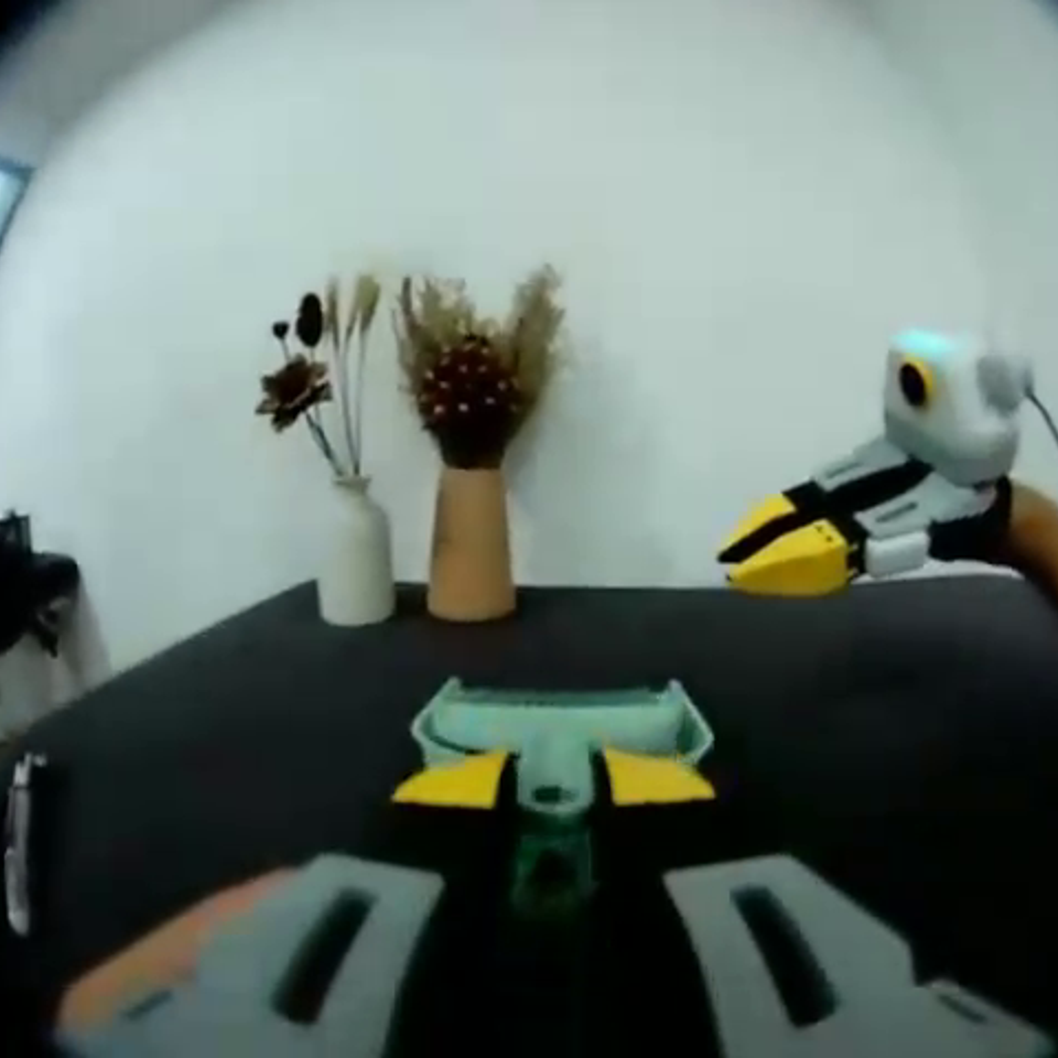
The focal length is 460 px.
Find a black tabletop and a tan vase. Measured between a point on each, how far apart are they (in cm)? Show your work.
Black tabletop: pixel (889, 728), depth ≈ 20.2 cm
Tan vase: pixel (470, 547), depth ≈ 41.0 cm
Offset in the image plane ≈ 29.0 cm
Depth offset = 41.0 - 20.2 = 20.8 cm
Distance = sqrt(offset in the image plane^2 + depth offset^2) = sqrt(29.0^2 + 20.8^2) = 35.7 cm
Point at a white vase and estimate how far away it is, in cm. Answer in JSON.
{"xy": [355, 563], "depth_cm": 38.9}
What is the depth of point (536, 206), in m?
0.50
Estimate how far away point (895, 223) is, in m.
0.49
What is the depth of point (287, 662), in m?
0.30
